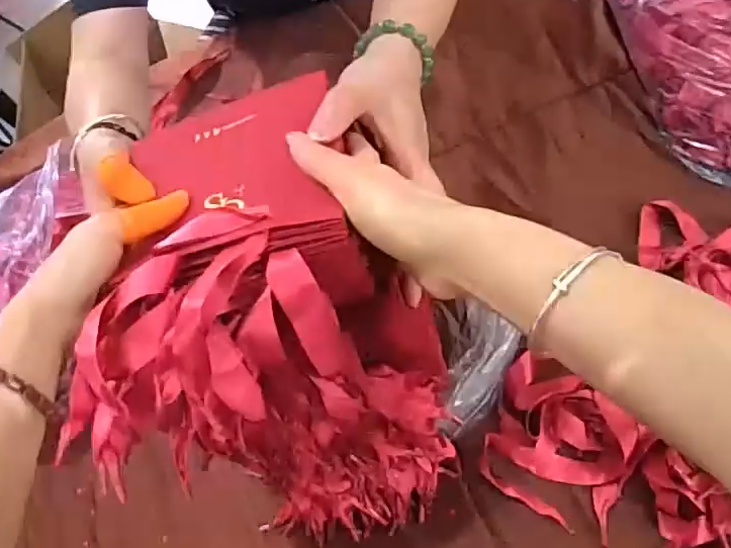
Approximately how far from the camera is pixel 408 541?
0.462 m

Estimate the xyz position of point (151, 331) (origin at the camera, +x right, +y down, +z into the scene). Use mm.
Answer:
(-108, 27, 301)

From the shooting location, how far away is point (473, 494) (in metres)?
0.466

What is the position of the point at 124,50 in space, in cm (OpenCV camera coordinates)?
(-24.9, -24.8, 60.2)

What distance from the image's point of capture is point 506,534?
0.443 metres

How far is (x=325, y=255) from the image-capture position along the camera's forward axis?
0.309m

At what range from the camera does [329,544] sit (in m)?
0.471

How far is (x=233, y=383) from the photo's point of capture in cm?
31.3

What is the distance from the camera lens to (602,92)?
62.6cm

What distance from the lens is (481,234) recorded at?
0.914 ft

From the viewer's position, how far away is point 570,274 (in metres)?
0.249
